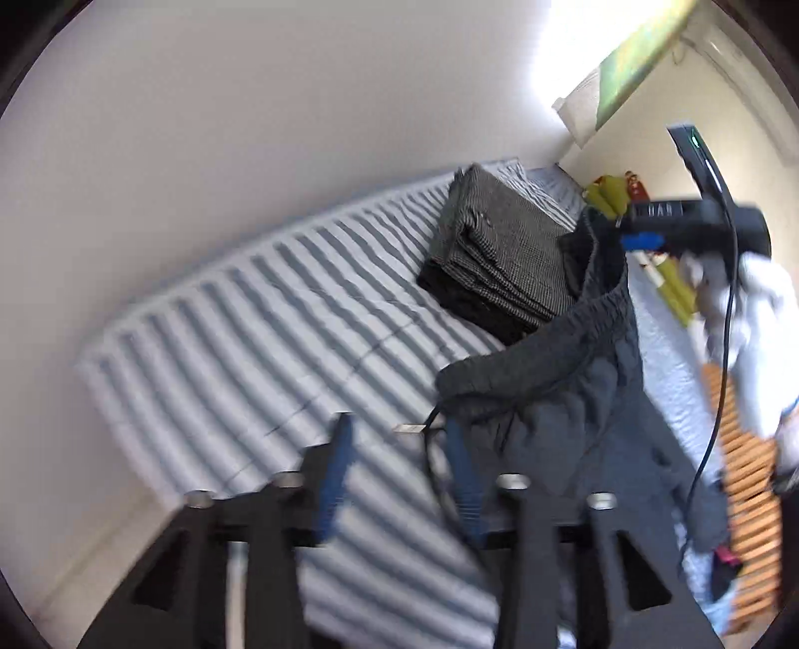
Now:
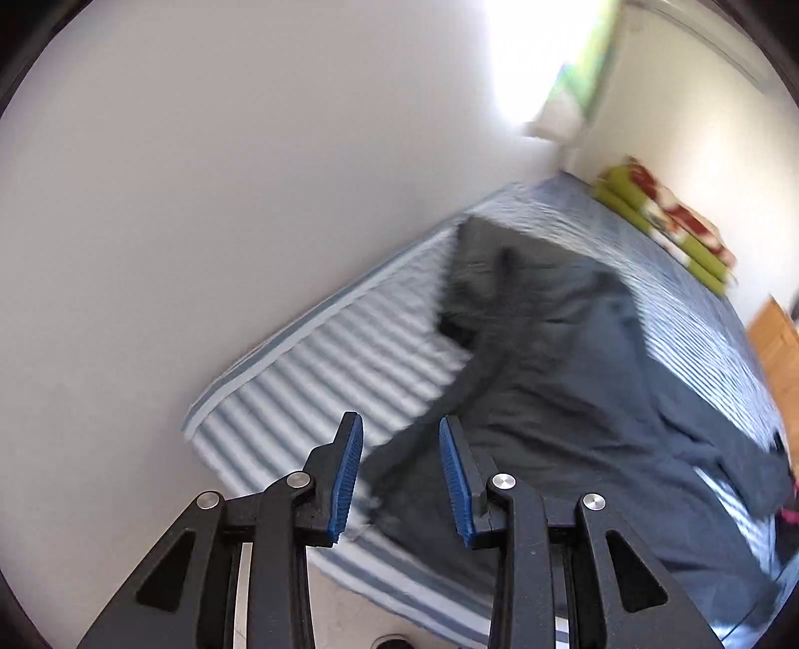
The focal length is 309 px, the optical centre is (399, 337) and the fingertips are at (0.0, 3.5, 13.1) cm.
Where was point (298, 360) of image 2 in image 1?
[242, 285]
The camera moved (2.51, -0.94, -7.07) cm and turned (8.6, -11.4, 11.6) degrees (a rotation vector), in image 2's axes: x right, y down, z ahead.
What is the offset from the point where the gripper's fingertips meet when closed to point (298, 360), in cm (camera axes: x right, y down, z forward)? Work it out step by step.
In image 1: (242, 285)
Lens distortion: too large to triangulate
Estimated depth ≈ 28.5 cm
Right of the camera ≈ -9.7 cm
Down from the camera ≈ 2.1 cm
Offset = (right, down, depth) - fingertips = (-9.7, 2.1, 28.5) - (0.0, 3.5, 13.1) = (-9.7, -1.4, 15.4) cm
Would closing now pinch that exact spot? no
